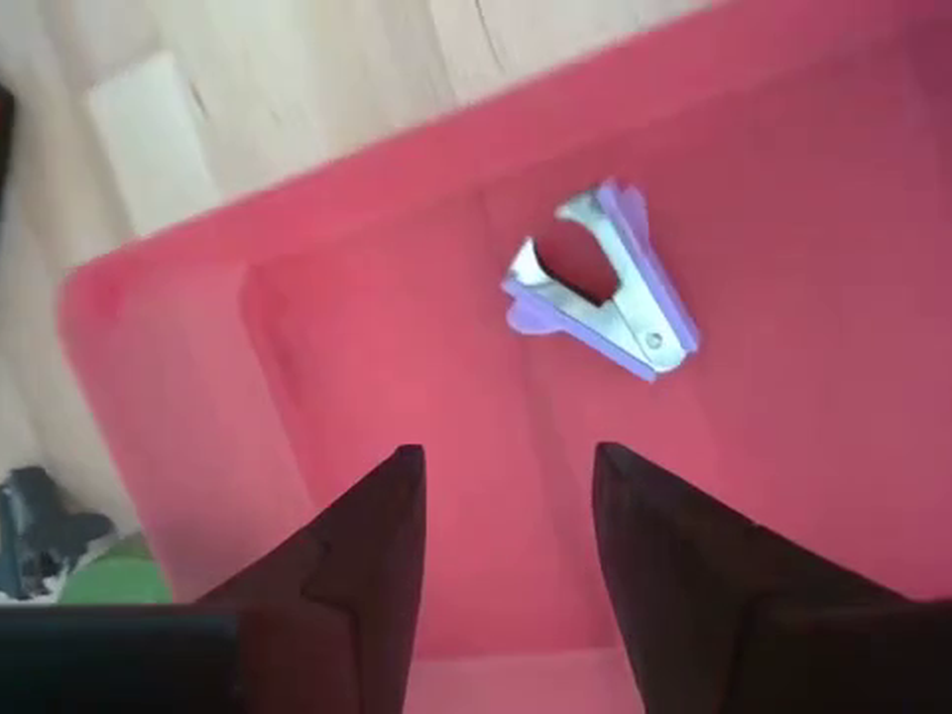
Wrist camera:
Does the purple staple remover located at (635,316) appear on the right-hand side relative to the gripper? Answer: yep
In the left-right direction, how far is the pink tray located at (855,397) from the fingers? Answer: right by 4.1 in
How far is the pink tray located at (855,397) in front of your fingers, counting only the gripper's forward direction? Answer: 2.8 in
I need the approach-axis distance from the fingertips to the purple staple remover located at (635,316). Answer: 3.0 in
